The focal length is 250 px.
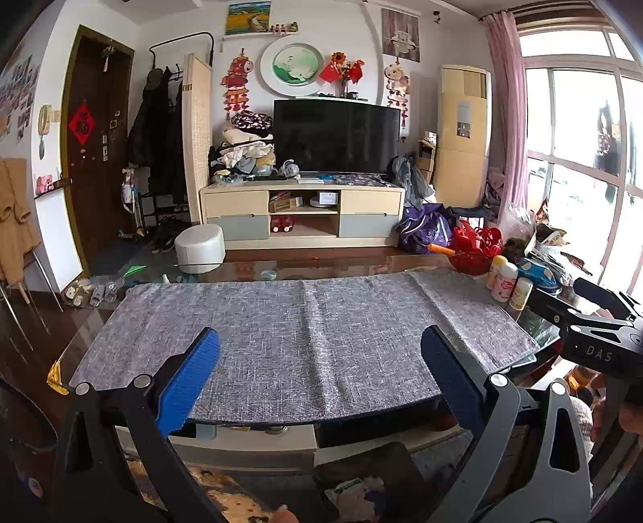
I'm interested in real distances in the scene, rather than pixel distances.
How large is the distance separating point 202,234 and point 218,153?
0.771m

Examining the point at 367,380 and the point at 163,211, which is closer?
the point at 367,380

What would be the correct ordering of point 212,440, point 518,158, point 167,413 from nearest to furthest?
point 167,413 → point 212,440 → point 518,158

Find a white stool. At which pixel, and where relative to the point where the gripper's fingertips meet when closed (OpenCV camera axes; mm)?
(200,248), offset (-681, -98, 1137)

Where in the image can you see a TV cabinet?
(302, 213)

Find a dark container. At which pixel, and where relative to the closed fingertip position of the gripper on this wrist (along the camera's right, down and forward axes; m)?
[362,463], offset (0.075, 0.348, 0.213)

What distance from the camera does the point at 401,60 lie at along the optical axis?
169.0 centimetres

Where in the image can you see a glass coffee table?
(249,268)

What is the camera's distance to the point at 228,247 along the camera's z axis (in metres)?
1.734

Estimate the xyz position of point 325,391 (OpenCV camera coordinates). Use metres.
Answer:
(0.005, 0.206, 0.348)

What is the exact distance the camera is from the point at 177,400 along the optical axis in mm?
71

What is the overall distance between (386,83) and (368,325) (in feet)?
7.321

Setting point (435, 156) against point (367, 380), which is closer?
point (367, 380)

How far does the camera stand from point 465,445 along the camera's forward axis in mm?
500

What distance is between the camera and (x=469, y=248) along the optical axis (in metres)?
0.674

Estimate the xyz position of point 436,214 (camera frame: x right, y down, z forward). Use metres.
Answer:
(0.913, -0.356, 1.808)

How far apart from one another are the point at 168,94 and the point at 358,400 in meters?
2.528

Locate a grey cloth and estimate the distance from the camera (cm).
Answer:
(306, 330), 47.9 cm

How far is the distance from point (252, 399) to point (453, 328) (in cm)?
42.2

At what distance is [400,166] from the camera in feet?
6.276

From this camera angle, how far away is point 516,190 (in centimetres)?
145.9

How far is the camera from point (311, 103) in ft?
5.669
